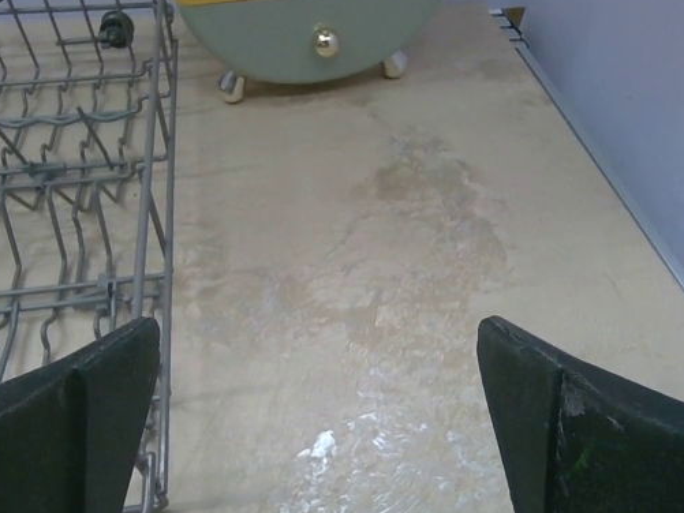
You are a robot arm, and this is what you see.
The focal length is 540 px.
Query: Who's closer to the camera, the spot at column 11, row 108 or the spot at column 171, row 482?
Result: the spot at column 171, row 482
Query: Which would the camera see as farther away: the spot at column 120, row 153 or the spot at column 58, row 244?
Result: the spot at column 120, row 153
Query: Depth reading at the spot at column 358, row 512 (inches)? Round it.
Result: about 10 inches
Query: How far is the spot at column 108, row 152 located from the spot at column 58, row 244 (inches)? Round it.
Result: about 4 inches
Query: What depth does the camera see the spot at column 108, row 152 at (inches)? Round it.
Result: about 17 inches
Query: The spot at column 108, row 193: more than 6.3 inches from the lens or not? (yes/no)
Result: yes
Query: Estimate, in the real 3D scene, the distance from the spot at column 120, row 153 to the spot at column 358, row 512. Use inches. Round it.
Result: about 12 inches
